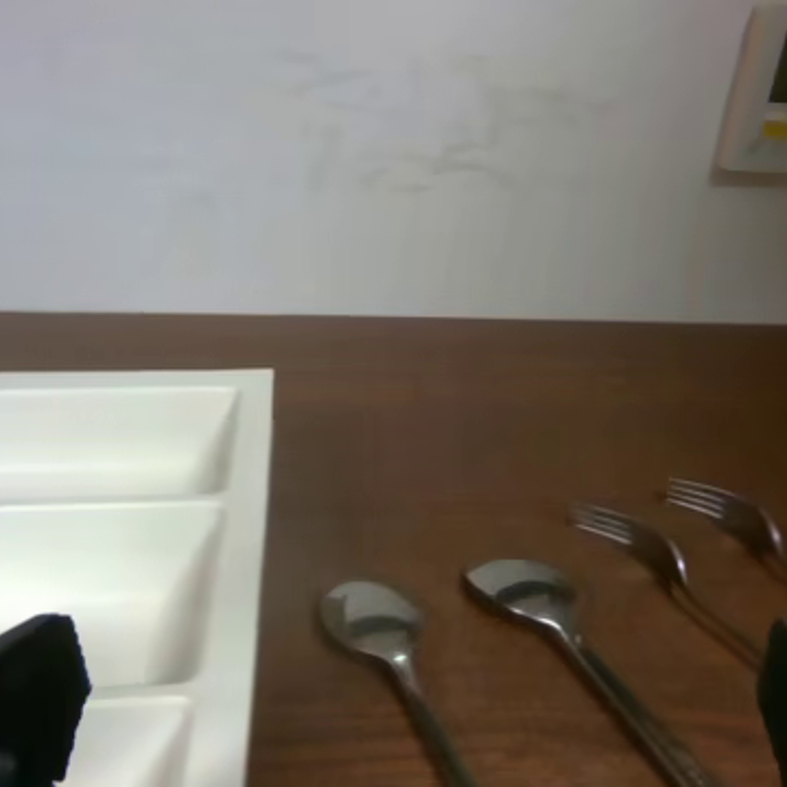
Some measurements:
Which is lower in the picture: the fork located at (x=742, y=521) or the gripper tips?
The gripper tips.

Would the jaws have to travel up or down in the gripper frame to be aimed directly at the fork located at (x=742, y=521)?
Down.

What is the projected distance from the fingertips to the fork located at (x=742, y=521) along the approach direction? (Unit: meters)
About 0.264 meters.

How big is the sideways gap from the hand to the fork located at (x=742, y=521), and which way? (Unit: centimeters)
18.5 centimeters to the right.

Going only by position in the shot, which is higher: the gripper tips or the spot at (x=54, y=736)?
The gripper tips.

